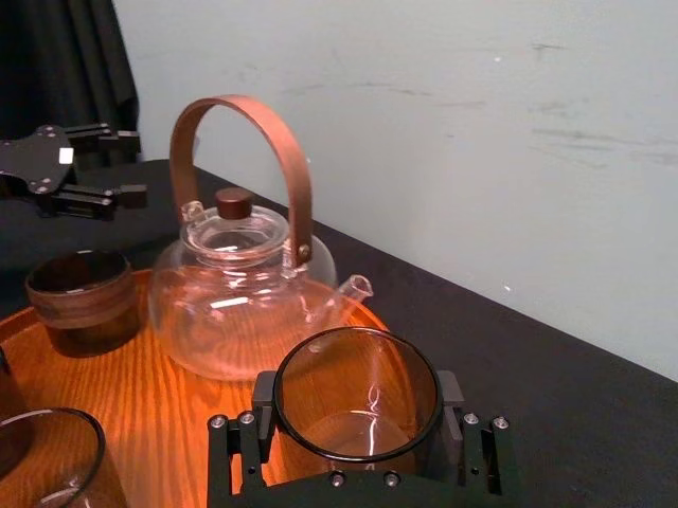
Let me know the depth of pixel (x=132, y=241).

19.7 in

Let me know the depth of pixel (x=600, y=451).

10.1 in

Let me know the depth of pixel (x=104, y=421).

10.4 in

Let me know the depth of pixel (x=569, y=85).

12.4 in

